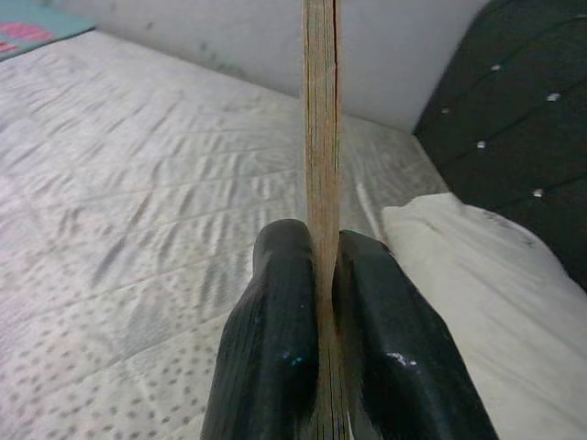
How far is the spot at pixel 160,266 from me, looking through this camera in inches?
21.6 inches.
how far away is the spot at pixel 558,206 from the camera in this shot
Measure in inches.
30.6 inches.
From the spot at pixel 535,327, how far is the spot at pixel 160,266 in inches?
20.3 inches.
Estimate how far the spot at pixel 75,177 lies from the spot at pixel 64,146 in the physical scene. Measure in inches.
4.0 inches.
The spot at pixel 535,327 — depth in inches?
18.8 inches.
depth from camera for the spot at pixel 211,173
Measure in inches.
30.8 inches.
